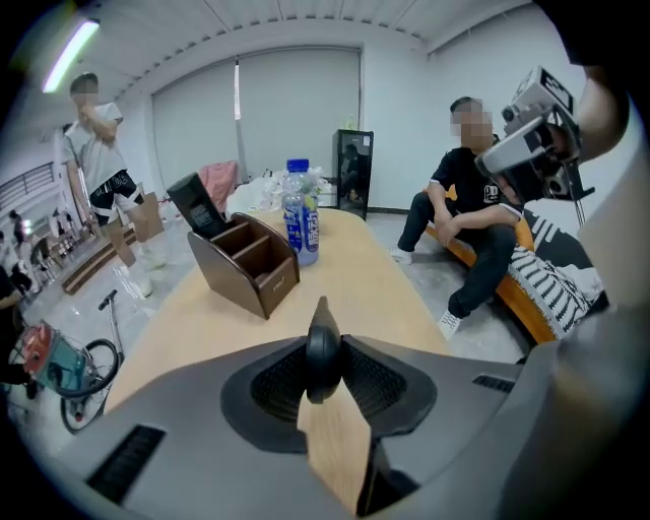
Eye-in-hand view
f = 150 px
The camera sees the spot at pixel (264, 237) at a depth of 24.7 cm.
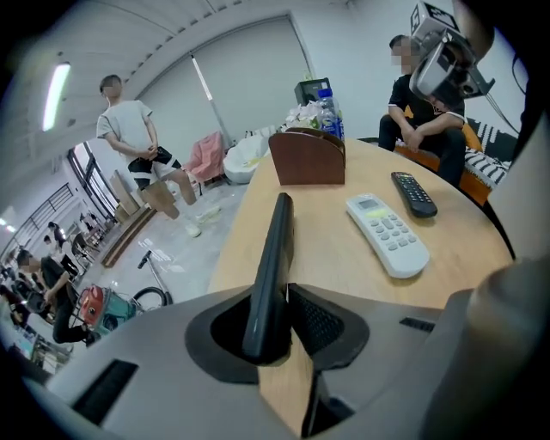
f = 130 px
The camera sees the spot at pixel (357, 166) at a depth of 30.3 cm.
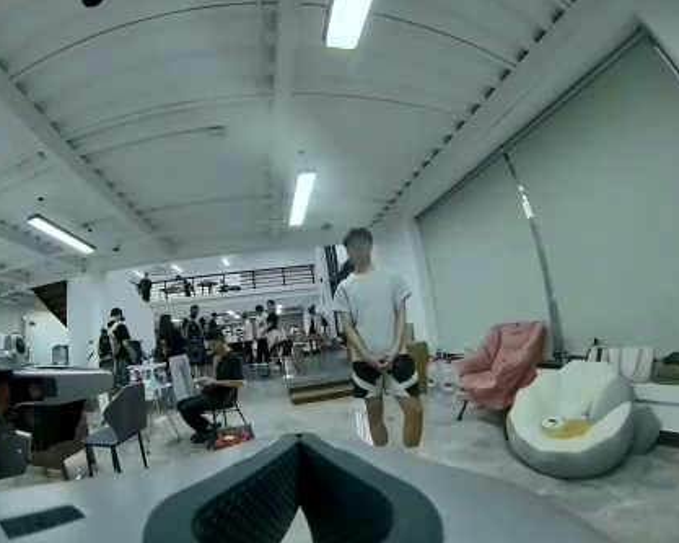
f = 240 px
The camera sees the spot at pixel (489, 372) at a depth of 206.6 cm.
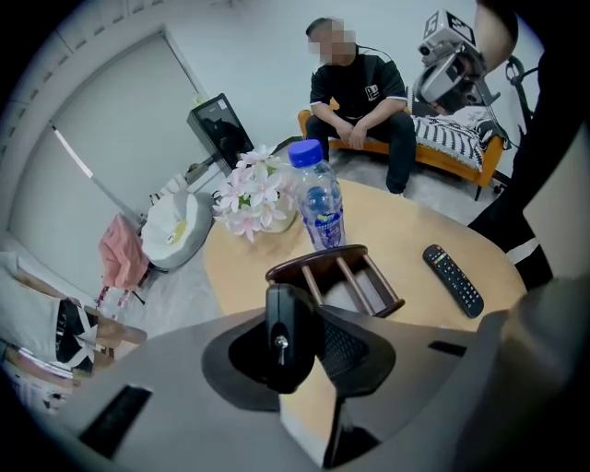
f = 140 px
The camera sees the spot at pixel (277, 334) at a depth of 7.0 cm.
